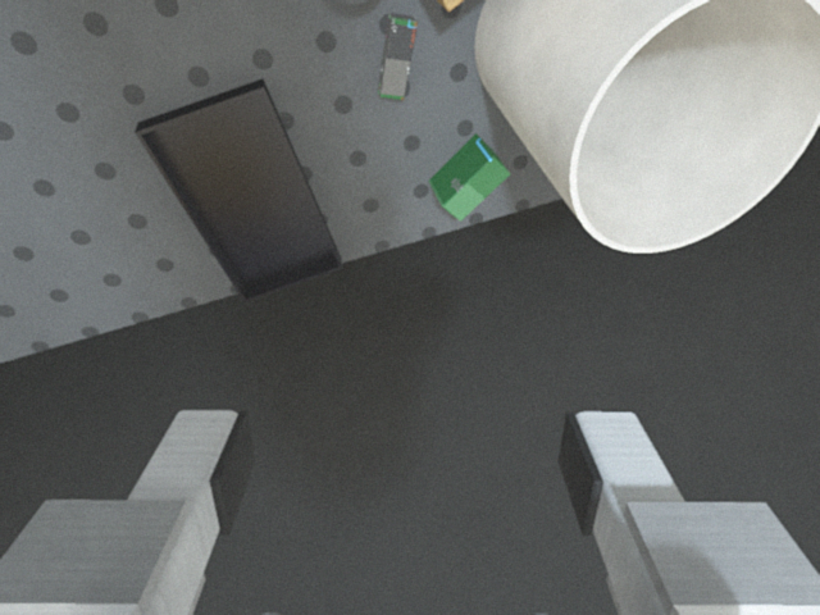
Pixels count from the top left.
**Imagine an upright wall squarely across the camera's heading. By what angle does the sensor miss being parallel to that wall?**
47°

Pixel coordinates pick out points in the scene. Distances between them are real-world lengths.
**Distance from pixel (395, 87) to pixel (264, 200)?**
132mm

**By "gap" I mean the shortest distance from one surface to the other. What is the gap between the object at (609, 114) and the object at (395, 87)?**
45mm

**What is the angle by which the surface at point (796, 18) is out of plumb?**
2°

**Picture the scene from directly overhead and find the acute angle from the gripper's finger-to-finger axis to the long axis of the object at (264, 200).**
75°

